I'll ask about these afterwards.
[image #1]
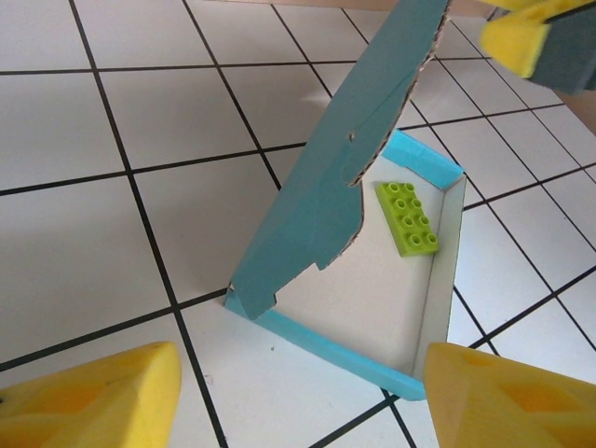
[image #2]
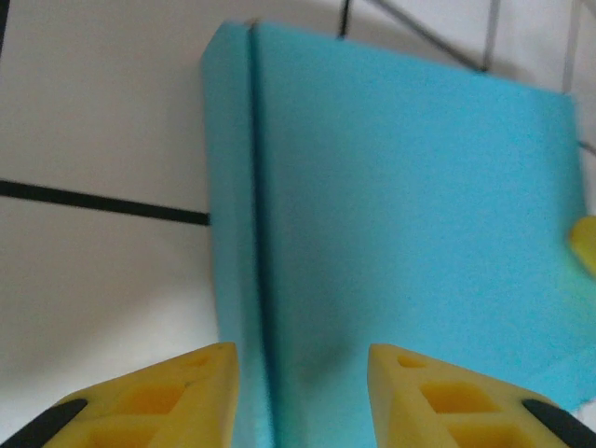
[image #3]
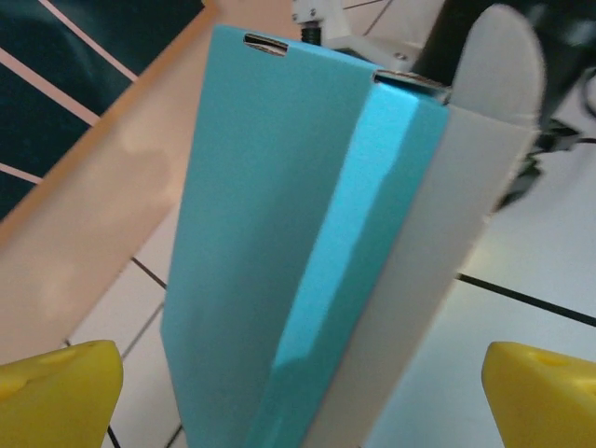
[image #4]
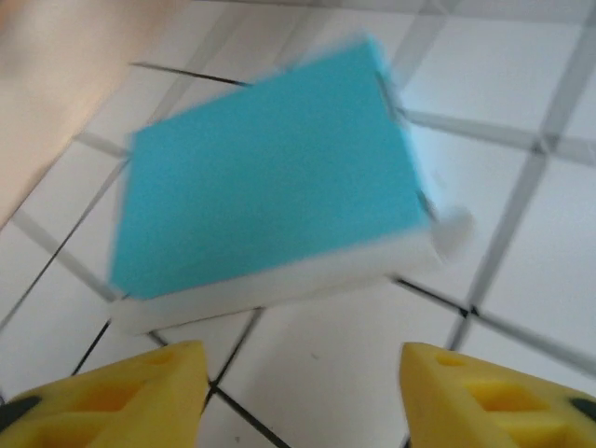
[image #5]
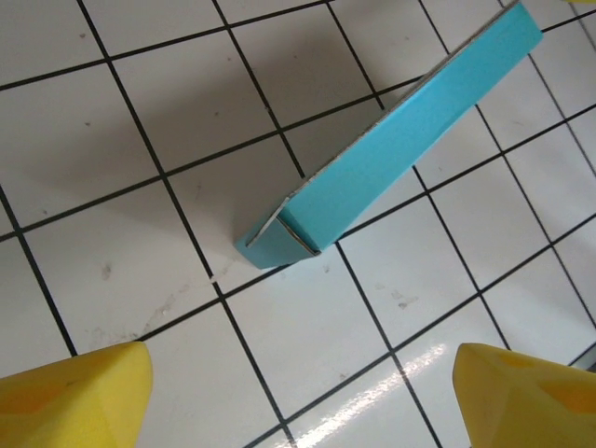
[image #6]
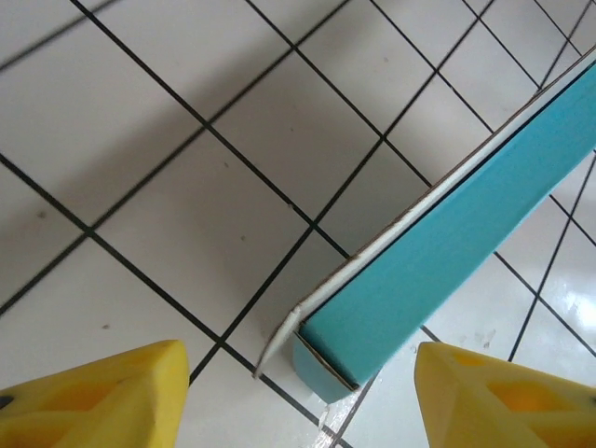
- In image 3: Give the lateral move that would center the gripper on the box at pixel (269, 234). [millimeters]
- left: 11 millimeters
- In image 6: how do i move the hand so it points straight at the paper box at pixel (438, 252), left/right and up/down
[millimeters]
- right: 48 millimeters, up: 6 millimeters
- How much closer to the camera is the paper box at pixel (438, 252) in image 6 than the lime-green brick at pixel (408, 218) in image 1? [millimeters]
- 164 millimeters
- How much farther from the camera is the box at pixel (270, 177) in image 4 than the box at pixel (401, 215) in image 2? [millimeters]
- 100 millimeters
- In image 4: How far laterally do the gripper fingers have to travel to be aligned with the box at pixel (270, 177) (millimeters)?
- left: 18 millimeters
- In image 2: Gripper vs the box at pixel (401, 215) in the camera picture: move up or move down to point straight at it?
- up
